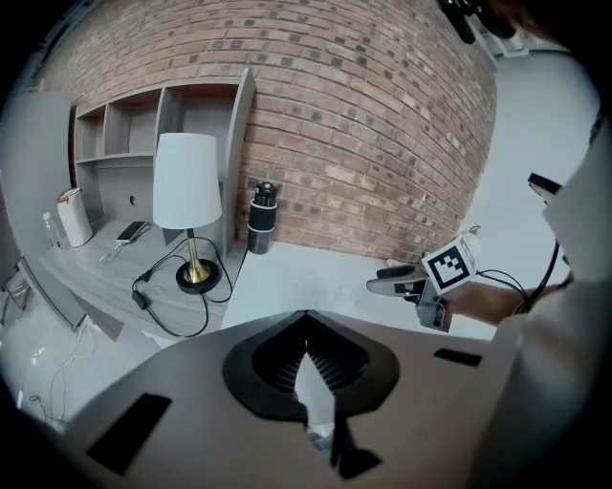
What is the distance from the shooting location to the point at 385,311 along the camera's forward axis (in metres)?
0.431

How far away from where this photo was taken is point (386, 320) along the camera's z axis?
396 millimetres

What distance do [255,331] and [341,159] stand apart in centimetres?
58.2

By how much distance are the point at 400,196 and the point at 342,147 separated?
1.171 feet

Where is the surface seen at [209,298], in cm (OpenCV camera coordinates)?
(-25.7, 15.5, 33.8)

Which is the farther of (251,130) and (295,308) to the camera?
(251,130)

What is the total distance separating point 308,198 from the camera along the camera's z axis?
560mm

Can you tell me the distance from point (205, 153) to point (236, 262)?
1.212 feet

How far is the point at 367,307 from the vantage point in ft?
1.426

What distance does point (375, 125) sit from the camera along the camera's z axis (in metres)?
0.430

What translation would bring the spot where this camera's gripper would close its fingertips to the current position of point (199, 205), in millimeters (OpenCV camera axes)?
(-211, -123, 129)

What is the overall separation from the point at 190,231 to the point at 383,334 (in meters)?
0.406

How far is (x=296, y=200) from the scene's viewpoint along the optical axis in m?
0.560

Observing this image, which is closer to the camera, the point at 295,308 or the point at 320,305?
the point at 295,308

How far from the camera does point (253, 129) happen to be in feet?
1.344

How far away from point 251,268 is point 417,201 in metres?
0.820

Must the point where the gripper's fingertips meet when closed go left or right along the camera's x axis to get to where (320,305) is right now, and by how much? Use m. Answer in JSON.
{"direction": "right", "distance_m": 0.040}

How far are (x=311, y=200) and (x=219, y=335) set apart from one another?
0.552 m

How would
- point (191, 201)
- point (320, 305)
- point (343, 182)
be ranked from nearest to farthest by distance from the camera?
point (191, 201)
point (320, 305)
point (343, 182)

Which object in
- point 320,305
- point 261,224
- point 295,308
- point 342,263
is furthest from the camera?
point 342,263

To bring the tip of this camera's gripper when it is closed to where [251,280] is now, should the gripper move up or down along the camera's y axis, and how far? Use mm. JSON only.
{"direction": "down", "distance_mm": 63}

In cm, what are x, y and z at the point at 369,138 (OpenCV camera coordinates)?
(25.0, -39.6, 45.7)

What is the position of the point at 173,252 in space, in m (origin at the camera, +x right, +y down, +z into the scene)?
(-0.475, 0.039, 0.418)

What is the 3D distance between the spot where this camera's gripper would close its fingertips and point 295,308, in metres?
0.294

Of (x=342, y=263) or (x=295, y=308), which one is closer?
(x=295, y=308)

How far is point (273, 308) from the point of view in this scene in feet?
1.165

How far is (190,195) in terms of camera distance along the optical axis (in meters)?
0.220
